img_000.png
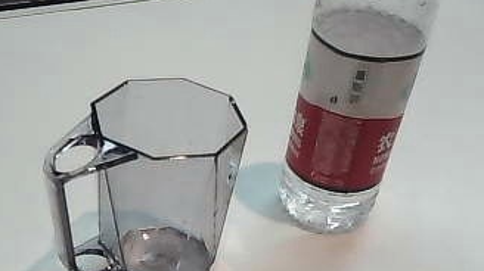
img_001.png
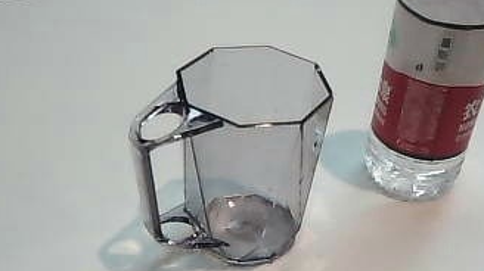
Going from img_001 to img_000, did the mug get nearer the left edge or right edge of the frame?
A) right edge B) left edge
B
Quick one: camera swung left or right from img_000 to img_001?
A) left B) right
A
